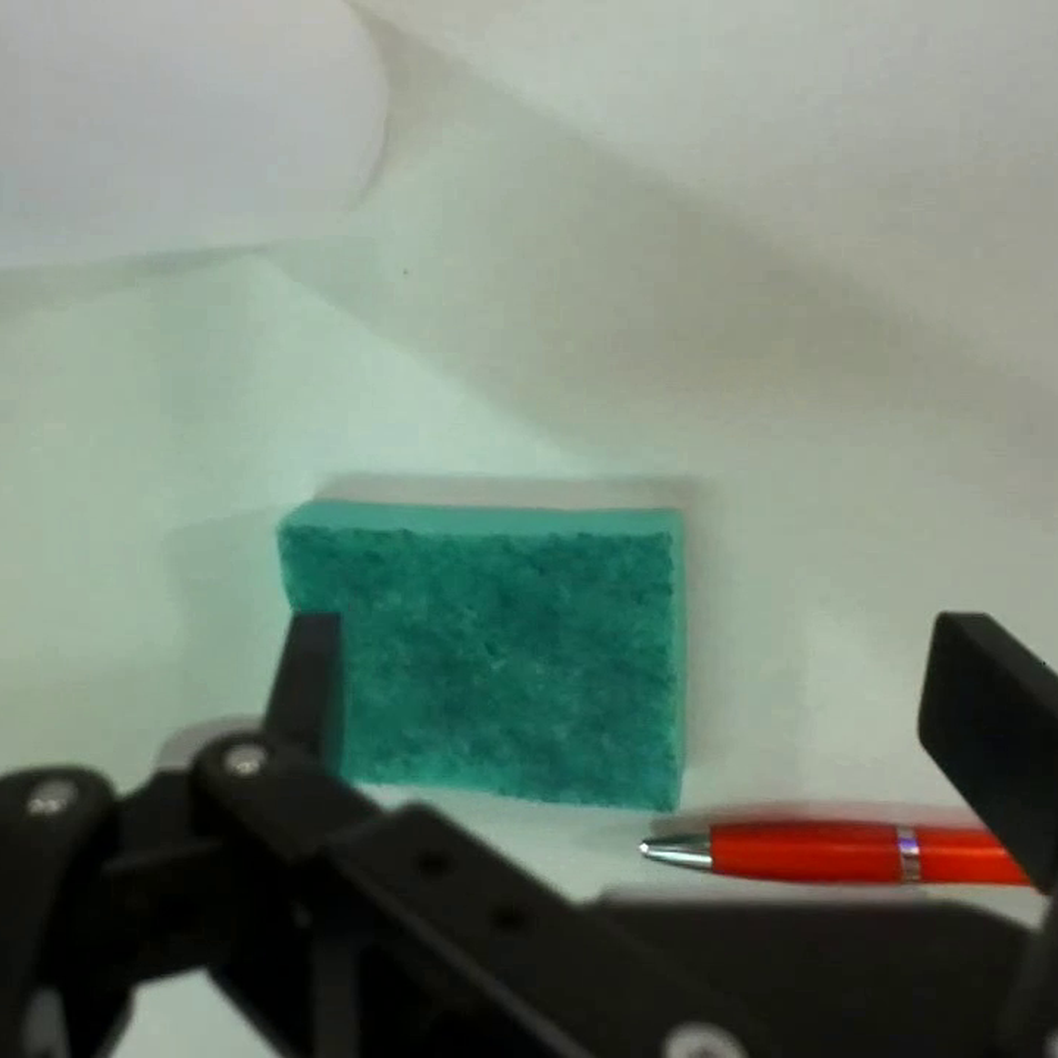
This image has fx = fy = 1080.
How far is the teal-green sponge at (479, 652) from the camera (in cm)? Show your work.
Physical span: about 6.0 cm
Edge pixels: (476, 788), (484, 507)
Apparent span = sqrt((484 - 476)^2 + (788 - 507)^2) = 281 px
Depth = focal length * physical span / apparent span = 1080 * 6.0 / 281 = 23.1 cm
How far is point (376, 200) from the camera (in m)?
0.218
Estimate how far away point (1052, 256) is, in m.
0.190
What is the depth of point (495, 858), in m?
0.093
